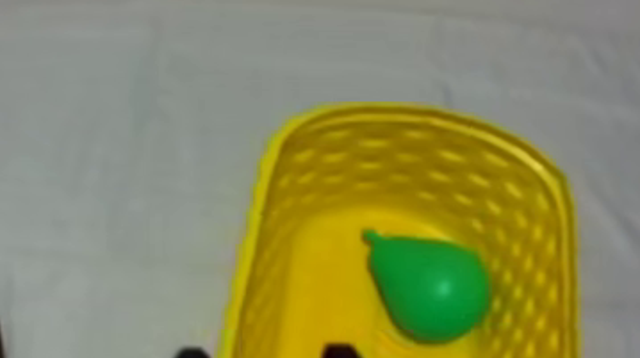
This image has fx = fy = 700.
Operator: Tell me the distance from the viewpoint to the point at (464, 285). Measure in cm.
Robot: 40.0 centimetres
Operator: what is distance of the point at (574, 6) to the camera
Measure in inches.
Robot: 22.5 inches
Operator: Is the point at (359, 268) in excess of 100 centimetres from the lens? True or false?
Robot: false
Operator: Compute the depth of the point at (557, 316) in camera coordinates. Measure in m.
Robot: 0.359 metres
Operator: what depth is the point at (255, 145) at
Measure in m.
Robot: 0.493 metres
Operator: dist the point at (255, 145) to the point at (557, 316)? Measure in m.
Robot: 0.242 metres
